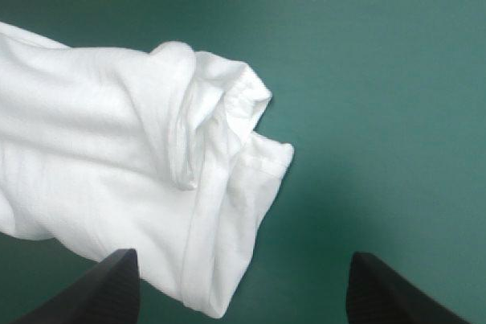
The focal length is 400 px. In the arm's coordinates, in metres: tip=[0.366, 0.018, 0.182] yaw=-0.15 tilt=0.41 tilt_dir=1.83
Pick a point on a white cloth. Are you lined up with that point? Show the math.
White cloth: pixel (117, 148)
Where the gripper would land: (272, 234)
Gap right in the picture ≈ -0.085 m
Gap up in the picture ≈ 0.046 m
Picture right, in the arm's axes = (cos(yaw), sin(yaw)) = (cos(-0.15), sin(-0.15)) = (0.989, -0.149)
Picture up, in the arm's axes = (-sin(yaw), cos(yaw)) = (0.149, 0.989)
Move = gap right * picture right + gap up * picture up = -0.085 * (0.989, -0.149) + 0.046 * (0.149, 0.989) = (-0.077, 0.058) m
Target = tip + move = (0.366, 0.018) + (-0.077, 0.058) = (0.289, 0.076) m
Length of the move = sqrt((-0.077)^2 + 0.058^2) = 0.096 m
Lined up (within 0.02 m)? 0.096 >= 0.02, so no
